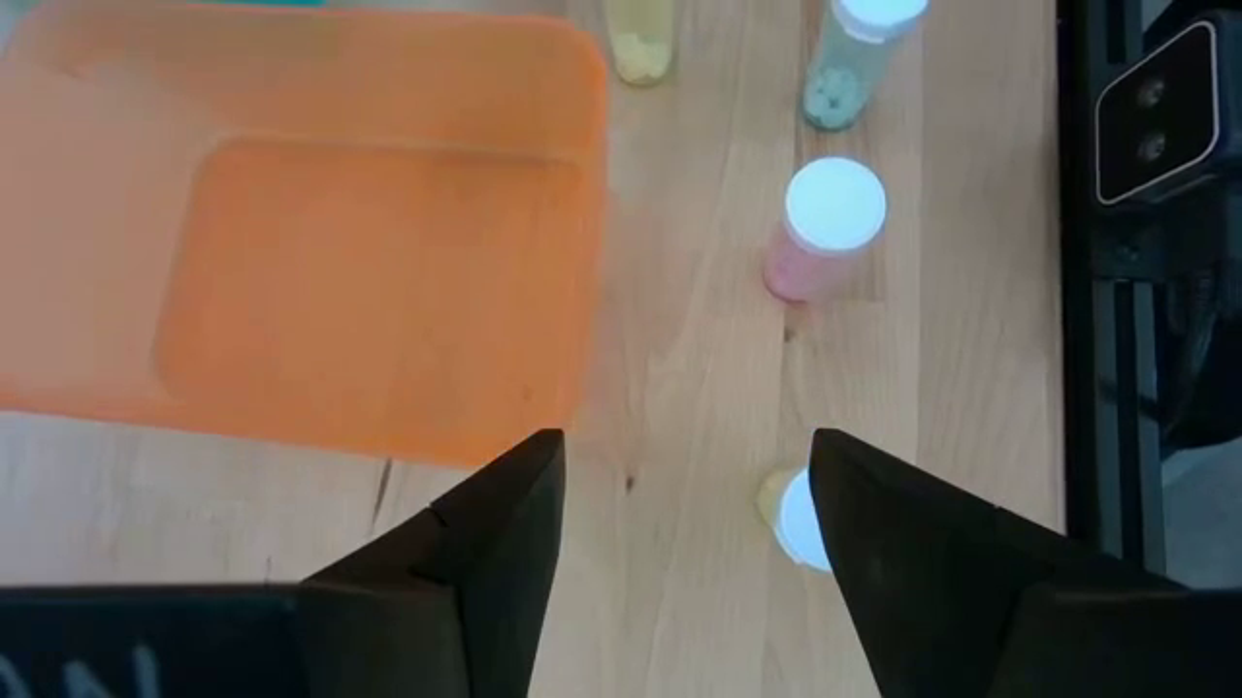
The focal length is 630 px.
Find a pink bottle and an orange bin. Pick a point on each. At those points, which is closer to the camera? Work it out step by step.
Pink bottle: pixel (835, 194), depth: about 16.8 cm
Orange bin: pixel (303, 177), depth: about 25.0 cm
Comparison: 16.8 < 25.0
Answer: pink bottle
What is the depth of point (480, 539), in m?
0.068
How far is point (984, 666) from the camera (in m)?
0.061
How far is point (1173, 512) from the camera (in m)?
0.202
